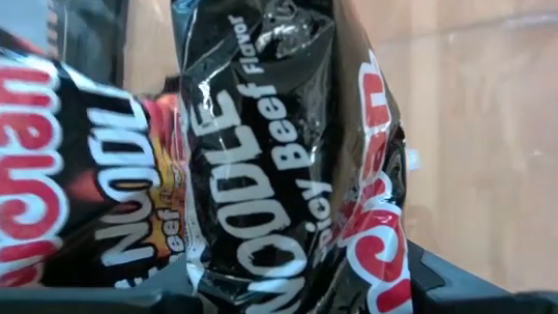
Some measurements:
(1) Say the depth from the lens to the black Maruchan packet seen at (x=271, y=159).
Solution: The distance between the lens and the black Maruchan packet seen at (x=271, y=159) is 0.066 m.
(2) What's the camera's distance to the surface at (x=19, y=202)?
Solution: From the viewpoint of this photo, the surface at (x=19, y=202) is 0.073 m away.
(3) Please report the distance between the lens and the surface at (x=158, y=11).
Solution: The camera is separated from the surface at (x=158, y=11) by 0.181 m.
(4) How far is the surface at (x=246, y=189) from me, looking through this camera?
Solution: The image puts the surface at (x=246, y=189) at a depth of 0.065 m.
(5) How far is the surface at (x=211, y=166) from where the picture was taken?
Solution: Measured from the camera, the surface at (x=211, y=166) is 0.065 m away.
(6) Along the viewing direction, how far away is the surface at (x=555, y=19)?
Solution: Looking through the camera, the surface at (x=555, y=19) is about 0.161 m away.
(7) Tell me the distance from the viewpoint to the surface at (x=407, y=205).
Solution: The camera sees the surface at (x=407, y=205) at a depth of 0.159 m.
